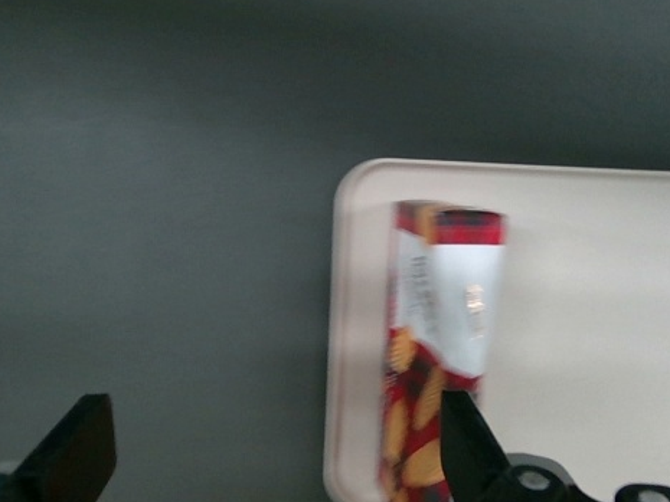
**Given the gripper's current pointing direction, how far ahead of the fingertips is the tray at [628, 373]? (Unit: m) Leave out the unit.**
0.248

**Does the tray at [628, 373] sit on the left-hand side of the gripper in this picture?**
nope

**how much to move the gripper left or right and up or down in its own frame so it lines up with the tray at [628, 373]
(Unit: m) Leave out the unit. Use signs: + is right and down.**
(0.256, 0.110)

